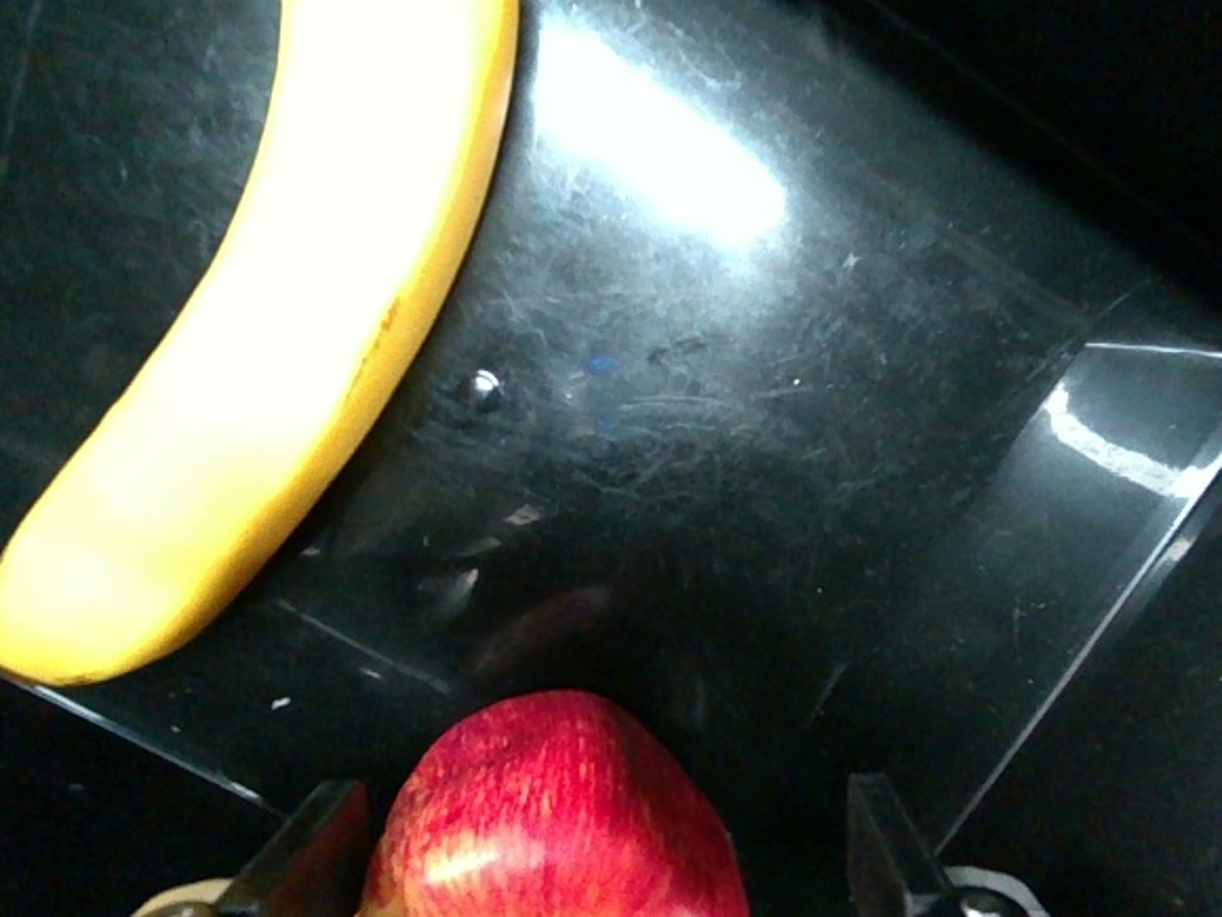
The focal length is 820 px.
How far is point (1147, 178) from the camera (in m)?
0.160
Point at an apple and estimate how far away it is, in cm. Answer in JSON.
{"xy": [553, 852], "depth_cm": 12.5}
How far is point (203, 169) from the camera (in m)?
0.160
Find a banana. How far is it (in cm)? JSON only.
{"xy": [293, 340], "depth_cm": 13.4}
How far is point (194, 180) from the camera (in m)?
0.160
